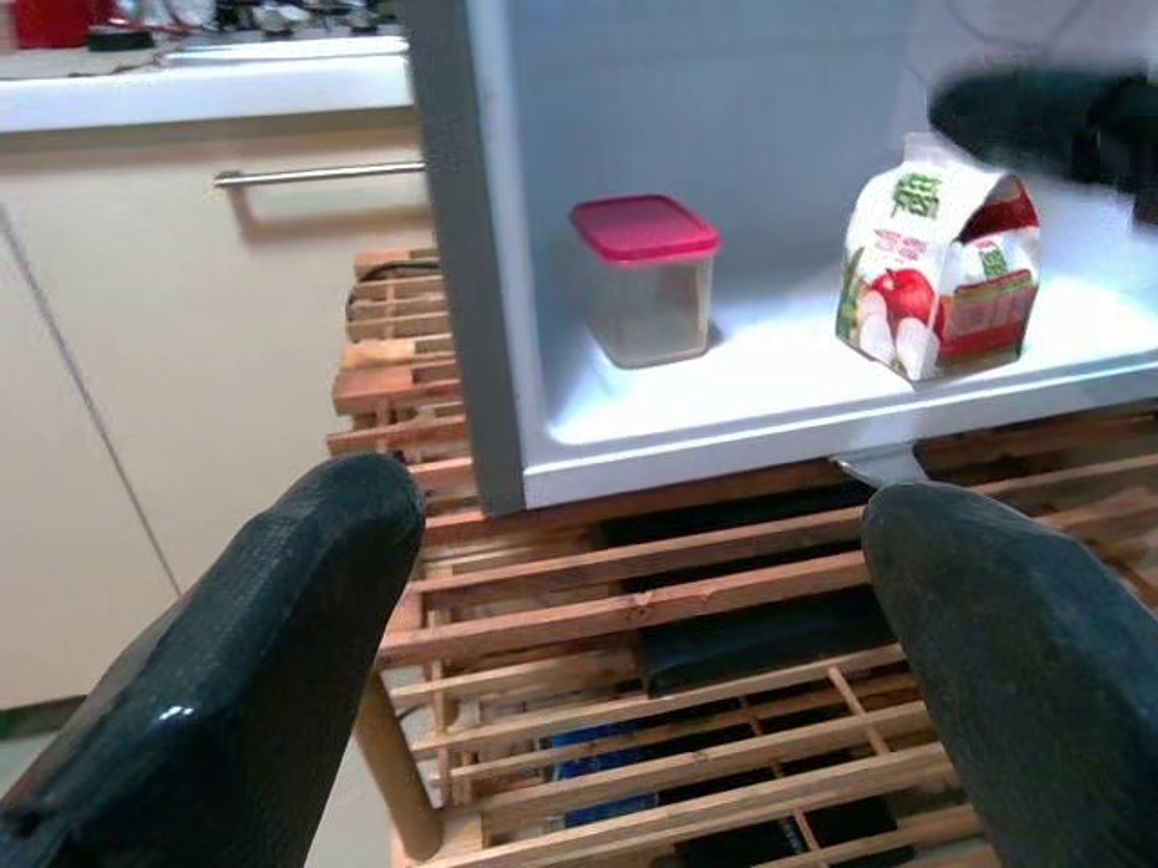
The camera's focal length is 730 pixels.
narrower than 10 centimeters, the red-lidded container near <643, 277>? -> yes
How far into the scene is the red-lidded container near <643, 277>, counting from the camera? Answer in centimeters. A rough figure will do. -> 36
